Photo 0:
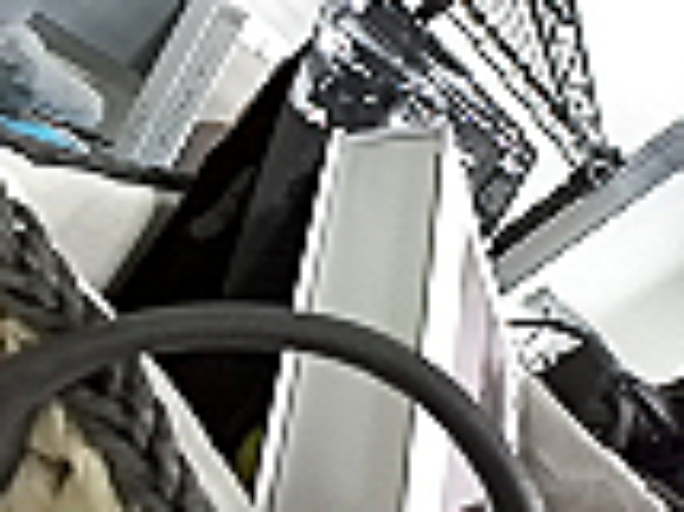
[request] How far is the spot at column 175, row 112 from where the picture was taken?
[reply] 56.9 centimeters
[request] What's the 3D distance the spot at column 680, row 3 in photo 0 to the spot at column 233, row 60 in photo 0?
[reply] 91.6 centimeters
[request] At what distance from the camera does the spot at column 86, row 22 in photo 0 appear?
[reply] 56.8 centimeters
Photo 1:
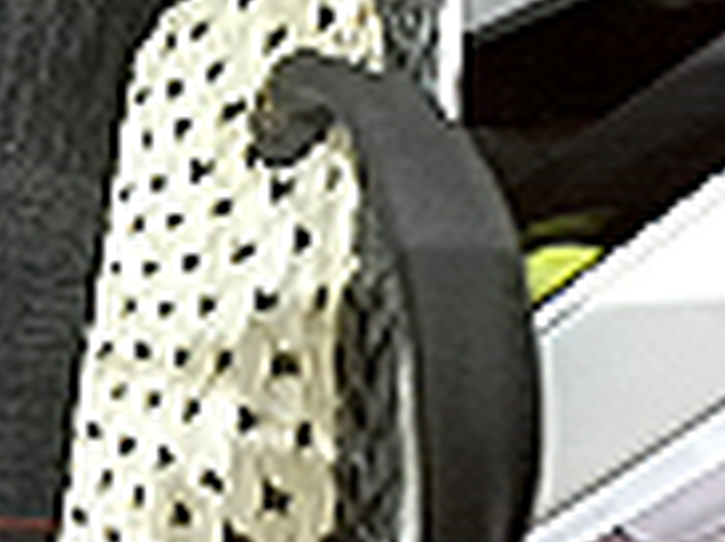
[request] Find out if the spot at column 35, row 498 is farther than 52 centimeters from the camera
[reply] nope
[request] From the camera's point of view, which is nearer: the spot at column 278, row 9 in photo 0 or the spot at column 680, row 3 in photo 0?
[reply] the spot at column 278, row 9 in photo 0
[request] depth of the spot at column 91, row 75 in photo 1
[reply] 37.5 centimeters
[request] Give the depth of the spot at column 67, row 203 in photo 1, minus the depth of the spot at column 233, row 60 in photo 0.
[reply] -19.9 centimeters
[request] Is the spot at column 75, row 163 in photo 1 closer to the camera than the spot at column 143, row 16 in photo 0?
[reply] yep
